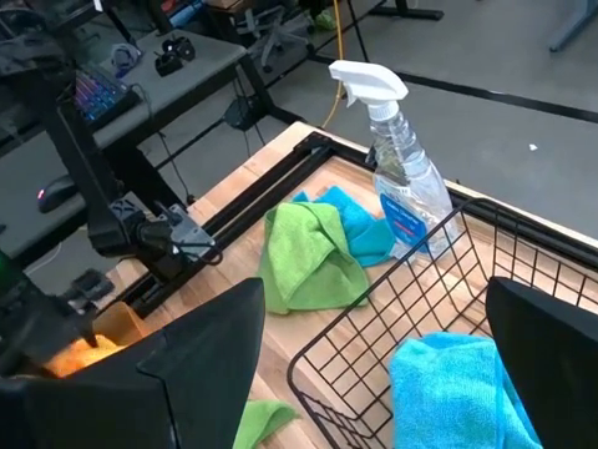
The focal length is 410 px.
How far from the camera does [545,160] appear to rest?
5.646 ft

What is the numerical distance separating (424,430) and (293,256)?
29.1 centimetres

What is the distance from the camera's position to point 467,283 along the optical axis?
1.636ft

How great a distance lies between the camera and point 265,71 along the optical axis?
337.2 cm

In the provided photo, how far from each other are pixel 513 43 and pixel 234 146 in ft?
6.416

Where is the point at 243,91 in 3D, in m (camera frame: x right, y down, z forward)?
(-0.420, -1.031, 3.202)

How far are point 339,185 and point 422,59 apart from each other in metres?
2.399

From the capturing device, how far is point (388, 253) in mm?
580

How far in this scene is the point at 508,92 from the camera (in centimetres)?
213.4

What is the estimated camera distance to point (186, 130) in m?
3.344

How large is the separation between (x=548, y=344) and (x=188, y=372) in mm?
67

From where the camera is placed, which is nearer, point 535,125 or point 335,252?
point 335,252

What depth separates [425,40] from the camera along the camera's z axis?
288.8 cm

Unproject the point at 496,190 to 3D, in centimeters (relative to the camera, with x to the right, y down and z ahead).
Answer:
(88.3, -15.4, 171.9)

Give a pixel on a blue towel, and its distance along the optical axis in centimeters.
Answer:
[454, 393], 34.9 centimeters

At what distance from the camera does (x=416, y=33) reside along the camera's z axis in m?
3.014

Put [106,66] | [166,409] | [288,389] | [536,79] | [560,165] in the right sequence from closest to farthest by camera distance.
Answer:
[166,409] → [288,389] → [106,66] → [560,165] → [536,79]

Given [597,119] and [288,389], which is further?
[597,119]
